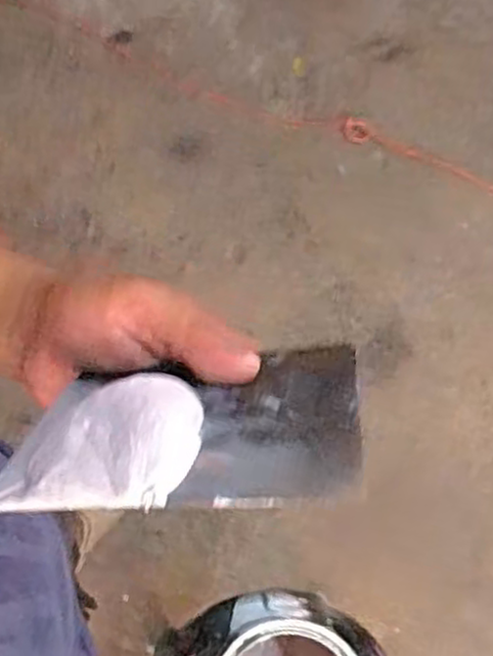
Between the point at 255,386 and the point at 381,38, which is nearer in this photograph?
the point at 255,386

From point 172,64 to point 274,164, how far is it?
1.187 feet

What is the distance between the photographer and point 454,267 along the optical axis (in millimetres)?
1768

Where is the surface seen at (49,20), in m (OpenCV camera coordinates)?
(-0.487, -0.756, 1.888)

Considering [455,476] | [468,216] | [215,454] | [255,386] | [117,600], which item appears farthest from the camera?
[468,216]

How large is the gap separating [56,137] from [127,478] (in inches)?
68.05

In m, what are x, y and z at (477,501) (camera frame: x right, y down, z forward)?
(0.471, 0.354, 1.532)

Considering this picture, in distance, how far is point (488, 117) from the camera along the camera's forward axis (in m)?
1.910

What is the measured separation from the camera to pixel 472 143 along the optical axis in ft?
6.245

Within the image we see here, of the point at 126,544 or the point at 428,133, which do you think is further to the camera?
the point at 428,133

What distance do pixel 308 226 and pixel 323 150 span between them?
7.67 inches

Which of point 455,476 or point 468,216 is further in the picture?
point 468,216

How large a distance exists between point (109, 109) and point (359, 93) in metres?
0.620

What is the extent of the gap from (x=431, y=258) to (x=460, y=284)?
9.1 cm

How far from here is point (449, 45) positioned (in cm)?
194.8

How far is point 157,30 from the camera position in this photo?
6.290 feet

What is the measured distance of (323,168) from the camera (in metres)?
1.871

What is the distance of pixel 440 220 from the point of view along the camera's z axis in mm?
1806

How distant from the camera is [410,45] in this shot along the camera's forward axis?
1936mm

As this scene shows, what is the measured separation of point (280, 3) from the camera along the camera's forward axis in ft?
6.397

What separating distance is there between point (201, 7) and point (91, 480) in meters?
1.893

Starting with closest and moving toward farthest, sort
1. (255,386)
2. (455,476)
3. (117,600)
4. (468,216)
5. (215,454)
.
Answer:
(215,454)
(255,386)
(117,600)
(455,476)
(468,216)

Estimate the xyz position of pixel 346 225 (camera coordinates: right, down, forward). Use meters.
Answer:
(0.238, -0.243, 1.831)
